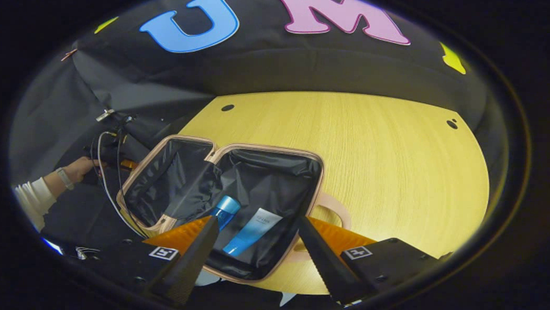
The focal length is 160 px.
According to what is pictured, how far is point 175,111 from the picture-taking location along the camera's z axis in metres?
0.54

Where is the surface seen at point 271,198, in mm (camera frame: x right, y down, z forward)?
(-7, 97, 308)

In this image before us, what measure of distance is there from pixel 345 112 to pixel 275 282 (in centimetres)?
52.9

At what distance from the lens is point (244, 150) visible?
322 mm

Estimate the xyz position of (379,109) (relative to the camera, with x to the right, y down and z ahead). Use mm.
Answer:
(390, -196, 446)

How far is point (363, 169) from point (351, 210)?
11.2 centimetres

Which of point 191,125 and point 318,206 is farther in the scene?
point 191,125

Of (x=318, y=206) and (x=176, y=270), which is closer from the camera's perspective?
(x=176, y=270)

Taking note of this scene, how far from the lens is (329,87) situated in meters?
0.51

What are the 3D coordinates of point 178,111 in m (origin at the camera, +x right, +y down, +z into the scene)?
(-0.390, -0.215, 0.547)

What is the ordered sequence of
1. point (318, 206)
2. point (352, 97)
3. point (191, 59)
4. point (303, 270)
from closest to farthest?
point (303, 270), point (318, 206), point (191, 59), point (352, 97)

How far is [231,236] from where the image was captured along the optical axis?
0.27m

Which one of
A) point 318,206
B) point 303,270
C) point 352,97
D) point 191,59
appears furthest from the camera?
point 352,97

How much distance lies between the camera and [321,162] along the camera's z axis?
268 millimetres

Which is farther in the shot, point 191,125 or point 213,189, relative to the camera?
point 191,125

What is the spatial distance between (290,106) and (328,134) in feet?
0.60

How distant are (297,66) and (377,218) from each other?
1.763ft

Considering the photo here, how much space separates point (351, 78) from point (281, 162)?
0.43m

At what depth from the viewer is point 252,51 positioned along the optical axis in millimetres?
404

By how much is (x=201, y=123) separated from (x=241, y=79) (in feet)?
0.82

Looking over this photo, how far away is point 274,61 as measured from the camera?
437 mm

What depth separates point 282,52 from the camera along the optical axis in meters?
0.40

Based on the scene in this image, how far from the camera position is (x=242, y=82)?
1.810 ft
